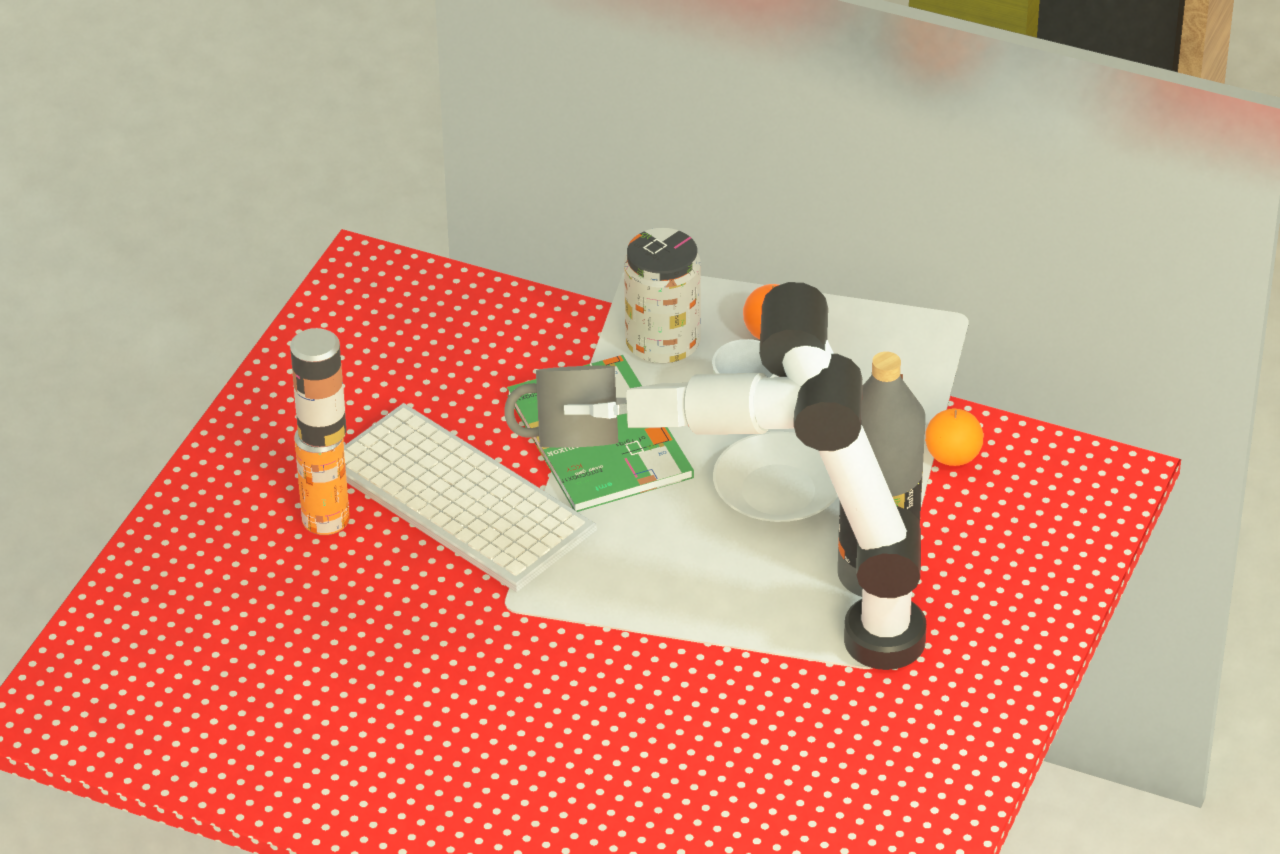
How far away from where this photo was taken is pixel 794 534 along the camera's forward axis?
4450 millimetres

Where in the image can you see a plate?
(773, 478)

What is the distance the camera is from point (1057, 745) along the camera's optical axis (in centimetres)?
538.4

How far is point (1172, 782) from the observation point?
5.340m

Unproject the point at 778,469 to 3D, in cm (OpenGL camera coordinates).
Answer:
(15.7, -4.8, -452.2)

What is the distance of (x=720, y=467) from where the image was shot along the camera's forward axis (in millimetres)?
4499

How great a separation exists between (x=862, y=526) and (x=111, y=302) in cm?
223.3

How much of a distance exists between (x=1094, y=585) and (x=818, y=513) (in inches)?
12.60

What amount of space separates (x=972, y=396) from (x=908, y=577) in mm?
862

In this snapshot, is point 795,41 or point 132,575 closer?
point 132,575

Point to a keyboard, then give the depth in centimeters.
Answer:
(463, 497), 447.4 centimeters

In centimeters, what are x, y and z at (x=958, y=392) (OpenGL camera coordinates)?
(40.1, 4.3, -503.8)

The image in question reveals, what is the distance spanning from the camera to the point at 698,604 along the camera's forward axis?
4.371m

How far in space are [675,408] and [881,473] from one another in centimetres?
26.2

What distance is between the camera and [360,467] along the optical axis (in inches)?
177.62

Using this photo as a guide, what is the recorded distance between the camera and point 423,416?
180.21 inches

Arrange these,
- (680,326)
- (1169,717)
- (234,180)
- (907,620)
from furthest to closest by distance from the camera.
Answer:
(234,180), (1169,717), (680,326), (907,620)

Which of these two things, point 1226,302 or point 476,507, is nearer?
point 476,507

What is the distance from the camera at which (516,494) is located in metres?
4.481
